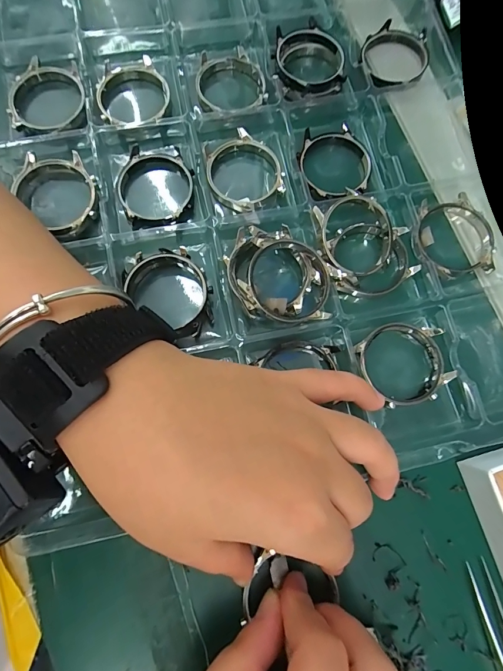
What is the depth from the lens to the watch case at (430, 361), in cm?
19.6
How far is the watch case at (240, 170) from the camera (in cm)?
21.6
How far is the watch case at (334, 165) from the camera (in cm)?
21.9
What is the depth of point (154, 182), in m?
0.207
